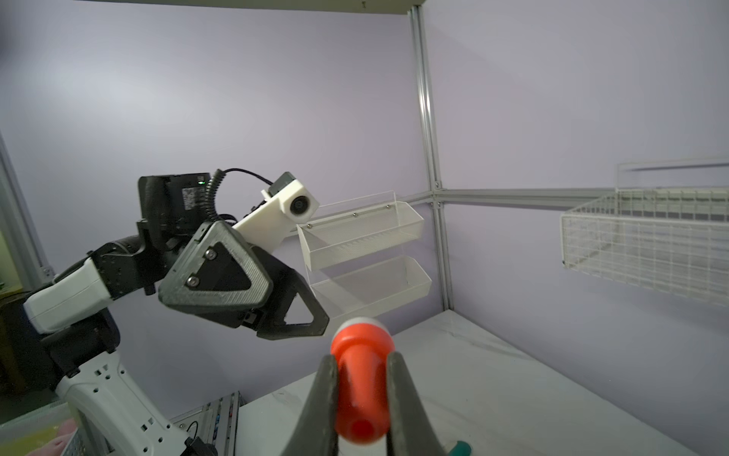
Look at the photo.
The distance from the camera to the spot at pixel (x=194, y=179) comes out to 26 centimeters.
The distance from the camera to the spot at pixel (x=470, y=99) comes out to 68 centimeters.
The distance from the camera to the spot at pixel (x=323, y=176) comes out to 74 centimeters.
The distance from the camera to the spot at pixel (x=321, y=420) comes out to 6 centimeters.
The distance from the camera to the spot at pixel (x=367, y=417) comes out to 7 centimeters.
